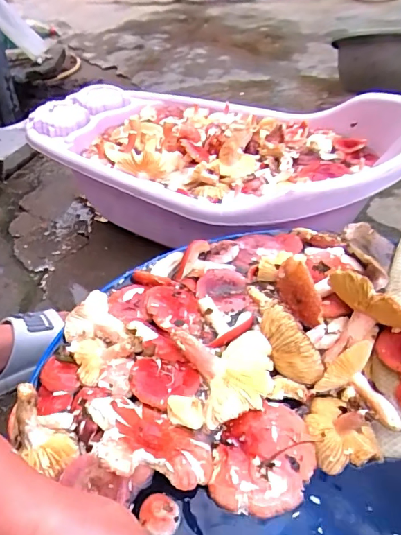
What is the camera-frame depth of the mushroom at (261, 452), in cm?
35.4
